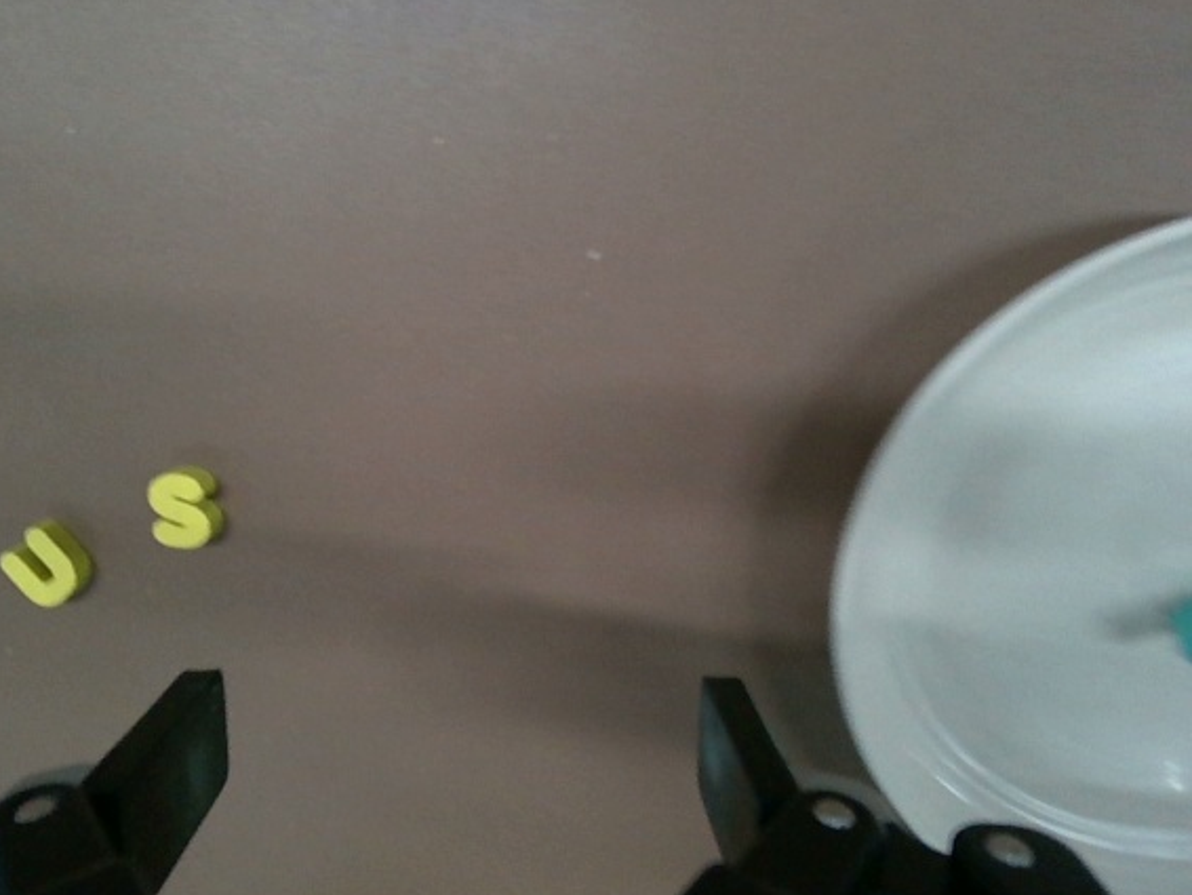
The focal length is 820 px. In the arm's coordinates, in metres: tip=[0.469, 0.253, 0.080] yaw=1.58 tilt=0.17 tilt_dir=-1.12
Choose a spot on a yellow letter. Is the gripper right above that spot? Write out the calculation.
Yellow letter: at (177, 495)
Spot straight below the gripper: (529, 543)
Gap right in the picture ~ -0.109 m
Gap up in the picture ~ 0.013 m
Picture right, in the arm's axes = (cos(yaw), sin(yaw)) = (cos(1.58), sin(1.58)) = (-0.009, 1.000)
Picture up, in the arm's axes = (-sin(yaw), cos(yaw)) = (-1.000, -0.009)
Move = gap right * picture right + gap up * picture up = -0.109 * (-0.009, 1.000) + 0.013 * (-1.000, -0.009) = (-0.012, -0.109) m
Goal = tip + move = (0.469, 0.253) + (-0.012, -0.109) = (0.457, 0.144) m
Distance to move = sqrt((-0.012)**2 + (-0.109)**2) = 0.110 m
Lined up (within 0.02 m)? 0.110 >= 0.02, so no
